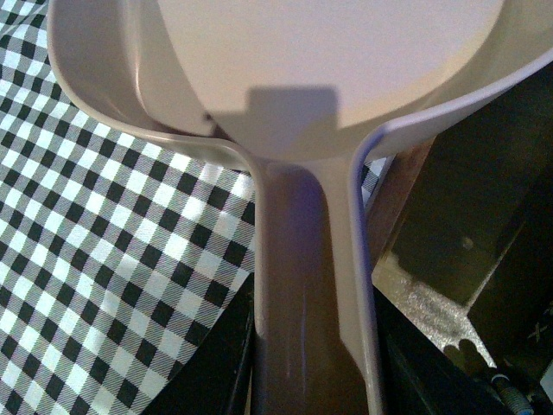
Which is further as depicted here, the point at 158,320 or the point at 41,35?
the point at 41,35

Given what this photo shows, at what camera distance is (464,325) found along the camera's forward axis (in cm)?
60.6

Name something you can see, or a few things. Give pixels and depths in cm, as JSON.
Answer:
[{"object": "dustpan", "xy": [319, 78], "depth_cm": 16.7}]

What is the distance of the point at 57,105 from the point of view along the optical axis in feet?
0.780

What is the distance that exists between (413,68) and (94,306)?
206mm

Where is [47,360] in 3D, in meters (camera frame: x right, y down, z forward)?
(-0.130, 0.084, 0.194)

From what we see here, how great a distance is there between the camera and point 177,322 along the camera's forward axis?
0.175 meters

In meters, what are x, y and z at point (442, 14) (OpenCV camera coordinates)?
(0.077, -0.092, 0.158)

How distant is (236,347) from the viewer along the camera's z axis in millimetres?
71

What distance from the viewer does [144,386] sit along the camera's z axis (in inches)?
6.81

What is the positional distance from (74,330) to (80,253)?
0.043 meters

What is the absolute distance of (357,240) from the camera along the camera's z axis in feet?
0.273

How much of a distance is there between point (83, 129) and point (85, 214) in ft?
0.195

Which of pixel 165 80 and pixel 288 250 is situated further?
pixel 165 80

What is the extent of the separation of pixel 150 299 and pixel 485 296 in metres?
0.614

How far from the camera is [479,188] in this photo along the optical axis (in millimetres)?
631

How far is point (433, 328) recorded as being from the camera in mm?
622

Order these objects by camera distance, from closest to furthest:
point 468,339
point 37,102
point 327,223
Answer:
point 327,223 < point 37,102 < point 468,339
